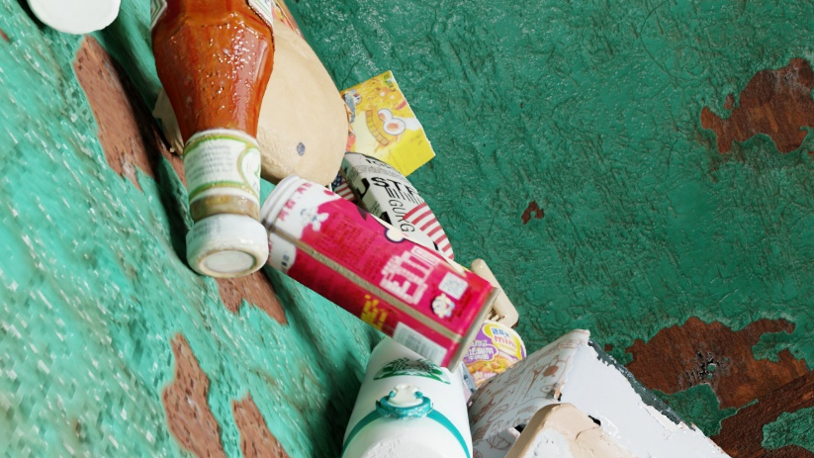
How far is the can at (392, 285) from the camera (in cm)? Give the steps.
Opposite edges: (262, 207), (478, 331)
True size: about 13.7 cm
Size in pixels = sqrt((478 - 262)^2 + (331 - 207)^2) = 249 px
Focal length: about 910 px
Depth = focal length * true size / size in pixels = 910 * 13.7 / 249 = 50.1 cm
